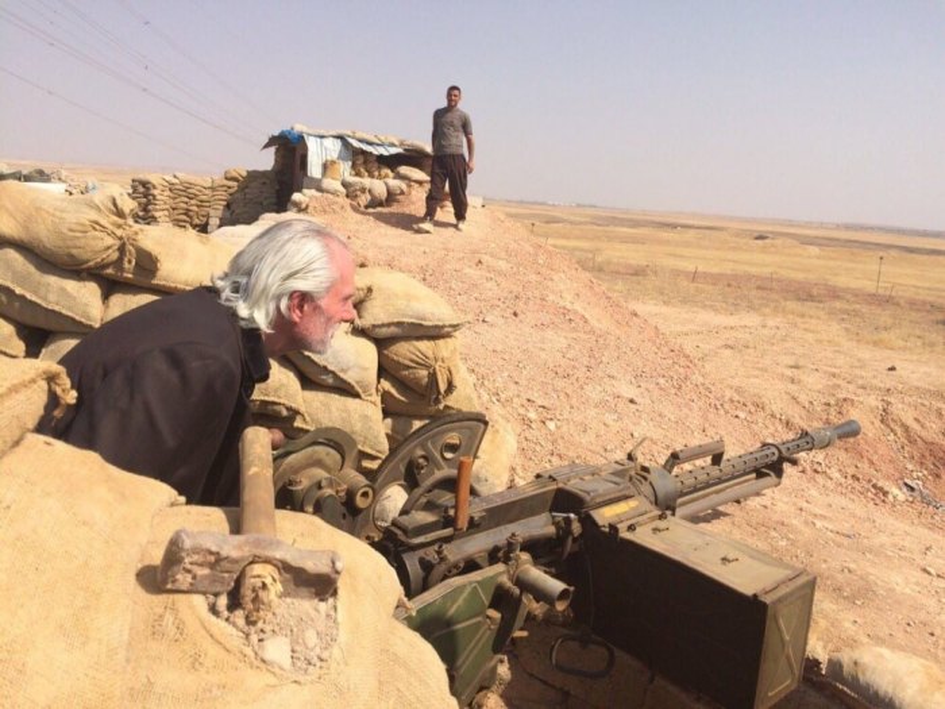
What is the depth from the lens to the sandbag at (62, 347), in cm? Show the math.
Opposite edges: (38, 358), (82, 336)
Actual span parallel to the image plane ≈ 25.0 cm
Apparent span = √((82 - 38)² + (358 - 336)²) = 49 px
Focal length ≈ 770 px
Distance from the camera = focal length · actual span / apparent span = 770 · 25.0 / 49 = 392.9 cm
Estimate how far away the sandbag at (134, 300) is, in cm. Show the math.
Opposite edges: (102, 320), (162, 294)
Actual span parallel to the image plane ≈ 33.8 cm
Apparent span = √((162 - 102)² + (320 - 294)²) = 65 px
Distance from the camera = focal length · actual span / apparent span = 770 · 33.8 / 65 = 400.4 cm
